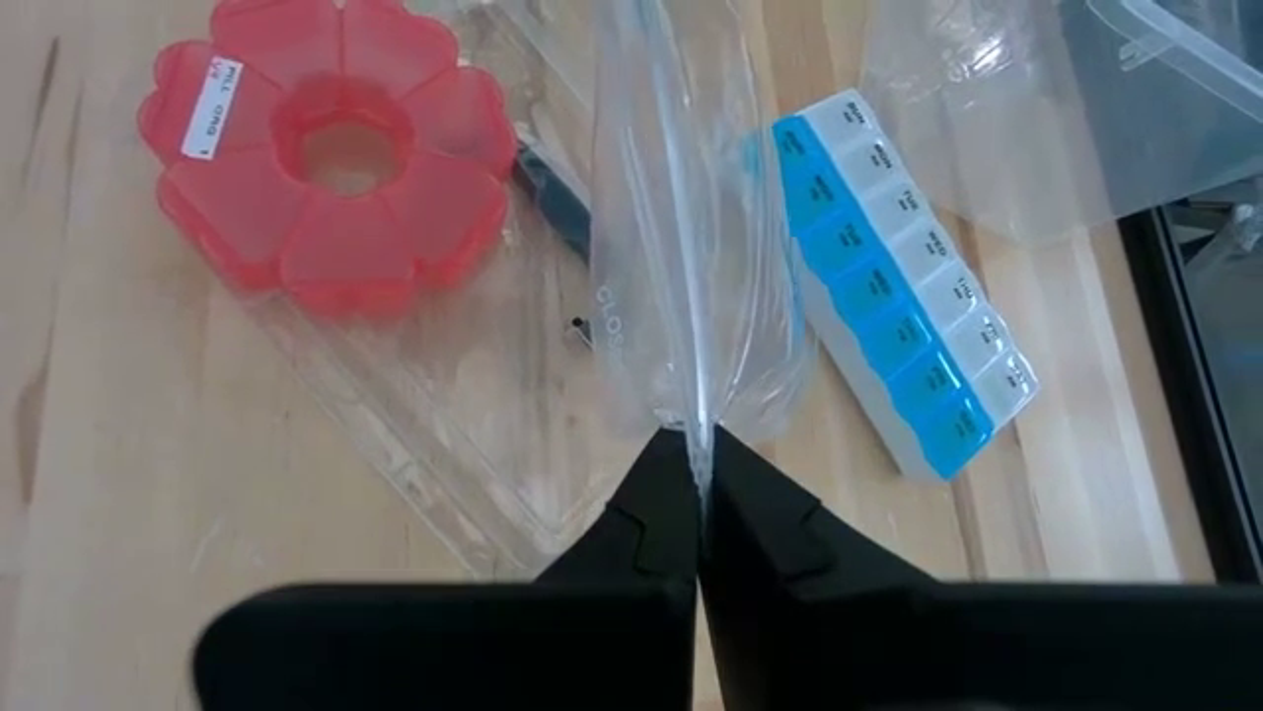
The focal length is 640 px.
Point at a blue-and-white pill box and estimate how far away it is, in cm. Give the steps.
Pixel: (898, 297)
Edge pixels: (779, 118), (984, 447)
Apparent size = √((984 − 779)² + (447 − 118)²) = 388 px
Physical size ≈ 18.8 cm
Distance = focal length × physical size ÷ apparent size = 640 × 18.8 ÷ 388 = 31.0 cm
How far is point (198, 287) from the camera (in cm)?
23.3
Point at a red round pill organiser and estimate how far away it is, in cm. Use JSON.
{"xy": [326, 147], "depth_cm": 25.0}
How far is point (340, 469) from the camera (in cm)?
23.6
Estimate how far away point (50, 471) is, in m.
0.205
